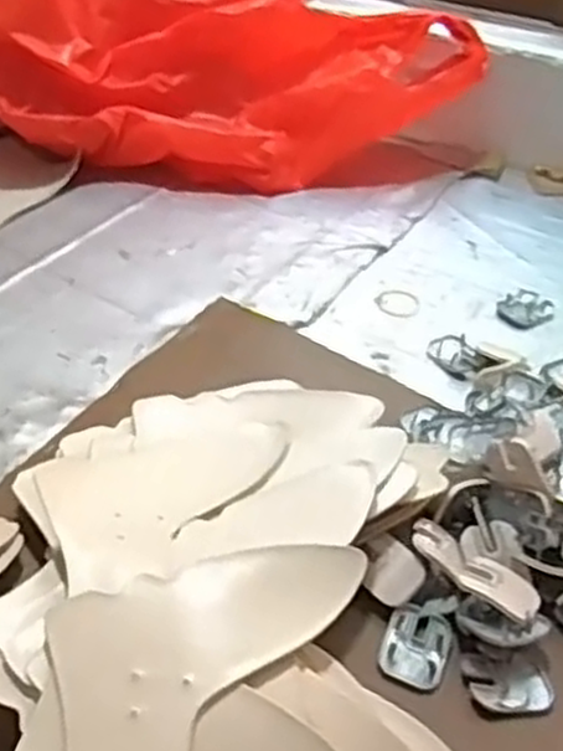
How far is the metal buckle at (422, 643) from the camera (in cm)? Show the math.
Endpoints: (428, 600), (428, 692)
True size ≈ 4.7 cm
Apparent size = 692 − 600 = 92 px
Focal length ≈ 900 px
Distance from the camera = focal length × true size ÷ apparent size = 900 × 4.7 ÷ 92 = 46.0 cm
